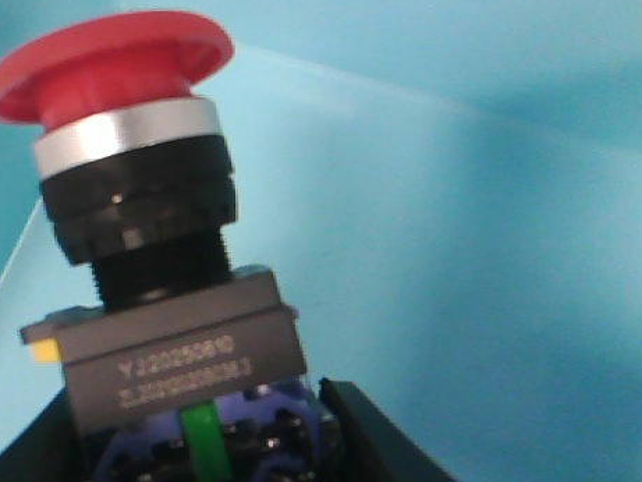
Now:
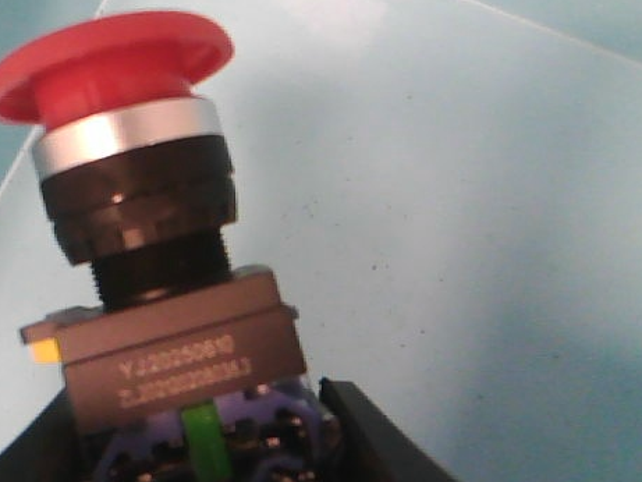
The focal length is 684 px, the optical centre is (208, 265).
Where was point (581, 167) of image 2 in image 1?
[493, 207]
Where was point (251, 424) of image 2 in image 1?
moved
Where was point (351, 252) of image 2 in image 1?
[305, 293]
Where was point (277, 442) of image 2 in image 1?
moved
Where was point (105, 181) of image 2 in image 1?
moved
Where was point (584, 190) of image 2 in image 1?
[497, 226]
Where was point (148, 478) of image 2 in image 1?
moved
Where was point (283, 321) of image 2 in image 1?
moved
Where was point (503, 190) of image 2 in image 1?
[429, 231]
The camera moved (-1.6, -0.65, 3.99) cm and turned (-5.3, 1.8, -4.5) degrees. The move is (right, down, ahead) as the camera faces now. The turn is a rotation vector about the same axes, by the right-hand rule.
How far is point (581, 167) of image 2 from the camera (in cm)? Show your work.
In image 1: (493, 207)
Lens distortion: small
Without the rotation = (493, 207) rotated by (5.3, -1.8, 4.5) degrees = (477, 166)
Parallax in x = 477 - 581 = -104 px
Pixels from centre = 477 - 208 = 269 px
Depth = (focal length * move right - pixels from centre * move ahead) / parallax = (684 * (-1.6) - 269 * 3.99) / (-104) = (-1094.4 - 1073.31) / (-104) = -2167.71 / (-104) = 20.8 cm
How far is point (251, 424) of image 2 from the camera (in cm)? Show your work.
In image 1: it moved, so can't triangulate
Depth ~ 9.5 cm
